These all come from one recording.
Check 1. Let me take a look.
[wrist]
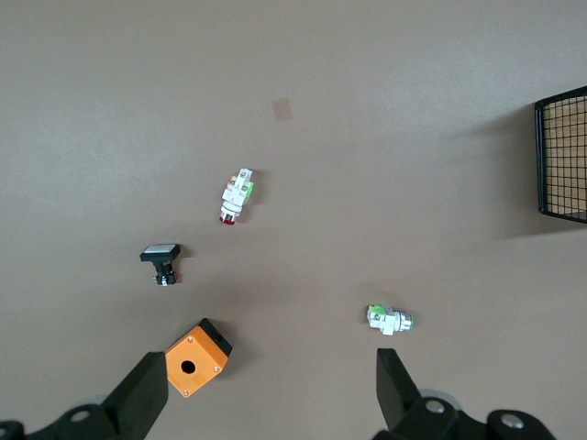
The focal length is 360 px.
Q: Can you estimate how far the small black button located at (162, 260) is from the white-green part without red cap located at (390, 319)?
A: 13.5 inches
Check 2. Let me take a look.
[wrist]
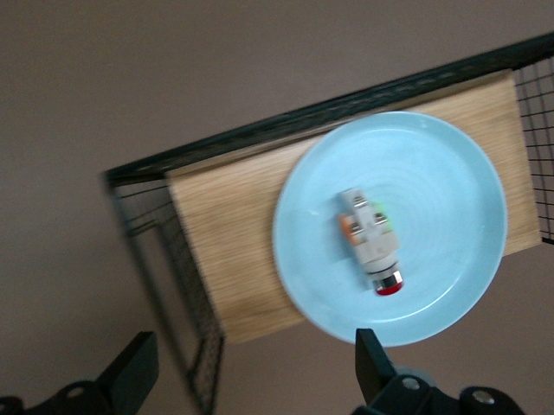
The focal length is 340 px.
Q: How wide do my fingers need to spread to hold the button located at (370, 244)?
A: 1.3 inches
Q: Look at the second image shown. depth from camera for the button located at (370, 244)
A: 9.8 inches
